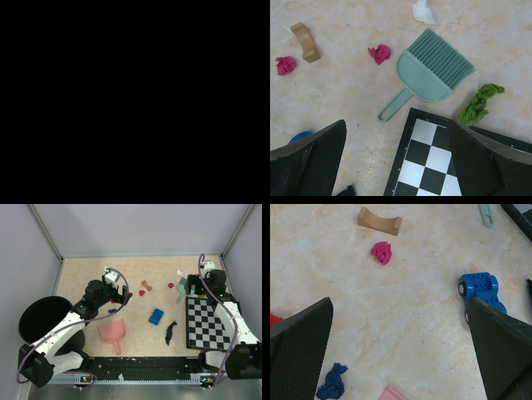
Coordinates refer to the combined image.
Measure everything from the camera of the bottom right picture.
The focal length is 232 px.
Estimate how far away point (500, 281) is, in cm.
41.5
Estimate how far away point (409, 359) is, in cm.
34.9
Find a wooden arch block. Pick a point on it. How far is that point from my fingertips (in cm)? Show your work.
Where the fingertips would meet: pixel (400, 303), depth: about 14.9 cm
Wooden arch block: pixel (379, 220), depth: about 42.5 cm
Ahead = object depth - fingertip depth = 42.5 - 14.9 = 27.6 cm
Right of the fingertips: about -3.8 cm
Down from the fingertips: about -11.6 cm
Straight-line distance = sqrt(ahead^2 + right^2 + down^2) = sqrt(27.6^2 + (-3.8)^2 + (-11.6)^2) = 30.2 cm
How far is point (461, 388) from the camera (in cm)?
34.0
